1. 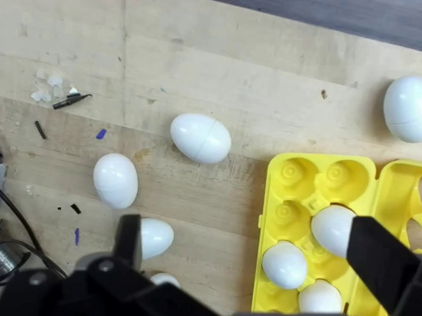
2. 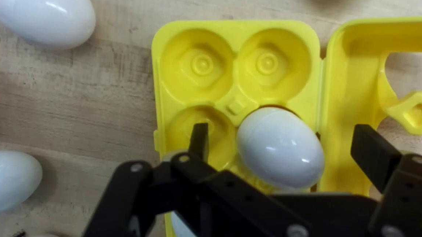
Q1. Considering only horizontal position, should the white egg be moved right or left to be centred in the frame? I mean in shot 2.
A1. left

